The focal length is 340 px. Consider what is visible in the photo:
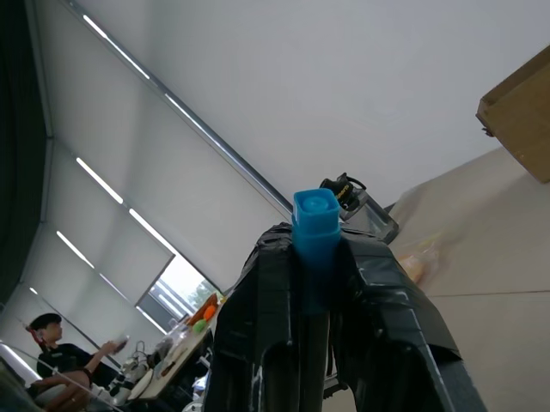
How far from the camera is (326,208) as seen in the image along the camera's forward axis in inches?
3.00

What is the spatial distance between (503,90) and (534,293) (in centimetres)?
30.2

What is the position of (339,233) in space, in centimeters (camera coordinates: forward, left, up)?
(7.8, -1.6, -0.6)

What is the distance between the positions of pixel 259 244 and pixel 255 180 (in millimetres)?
1360

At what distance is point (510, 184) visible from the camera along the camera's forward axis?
52.1 cm

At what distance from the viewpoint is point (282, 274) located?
0.225 feet

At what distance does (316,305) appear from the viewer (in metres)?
0.08

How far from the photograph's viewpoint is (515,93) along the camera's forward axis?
0.42 meters

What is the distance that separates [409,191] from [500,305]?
0.53m

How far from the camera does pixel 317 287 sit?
8.1 centimetres

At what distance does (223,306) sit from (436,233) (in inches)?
23.62

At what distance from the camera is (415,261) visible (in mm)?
504

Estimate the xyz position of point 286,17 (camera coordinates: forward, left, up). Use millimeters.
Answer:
(900, -41, 504)

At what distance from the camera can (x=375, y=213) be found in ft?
2.42

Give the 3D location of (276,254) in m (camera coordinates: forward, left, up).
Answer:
(0.075, -0.001, -0.011)

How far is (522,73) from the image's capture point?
0.47 metres

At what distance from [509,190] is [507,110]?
14.2cm
